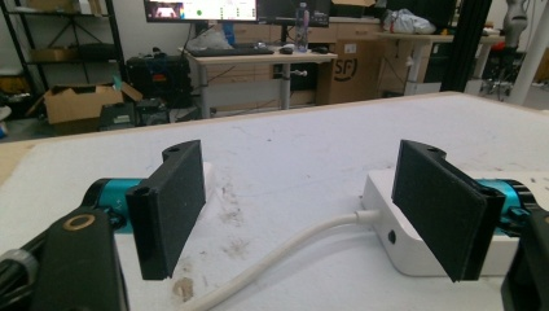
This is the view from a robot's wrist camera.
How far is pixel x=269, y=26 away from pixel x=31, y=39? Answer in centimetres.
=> roughly 208.7 cm
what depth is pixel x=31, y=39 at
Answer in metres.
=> 2.442 m or so.
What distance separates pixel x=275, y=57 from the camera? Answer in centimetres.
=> 148.5 cm, roughly.
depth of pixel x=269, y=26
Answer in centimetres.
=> I'd estimate 238.1 cm.
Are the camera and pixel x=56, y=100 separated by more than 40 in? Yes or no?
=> yes
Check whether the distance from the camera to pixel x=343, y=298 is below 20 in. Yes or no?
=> yes
